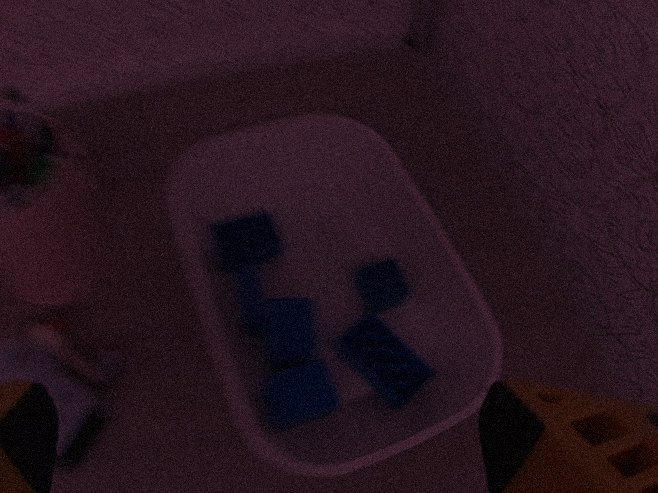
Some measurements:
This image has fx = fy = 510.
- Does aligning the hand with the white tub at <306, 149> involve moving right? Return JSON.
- {"answer": true}
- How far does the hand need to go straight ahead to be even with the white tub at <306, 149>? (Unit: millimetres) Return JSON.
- {"answer_mm": 299}
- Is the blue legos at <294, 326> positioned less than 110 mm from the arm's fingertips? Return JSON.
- {"answer": false}
